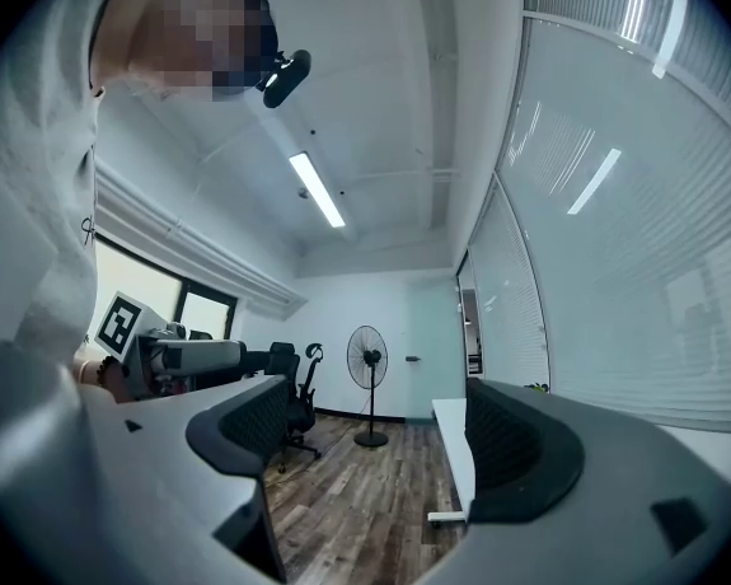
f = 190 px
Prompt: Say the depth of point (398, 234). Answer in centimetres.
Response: 357.5

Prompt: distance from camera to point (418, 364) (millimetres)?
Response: 2736

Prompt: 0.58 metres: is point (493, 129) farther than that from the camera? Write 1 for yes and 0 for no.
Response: 1

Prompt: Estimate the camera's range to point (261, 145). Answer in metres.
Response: 1.906

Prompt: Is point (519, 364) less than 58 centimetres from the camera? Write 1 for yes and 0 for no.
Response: 0

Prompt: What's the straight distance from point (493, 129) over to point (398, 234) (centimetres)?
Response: 262.2

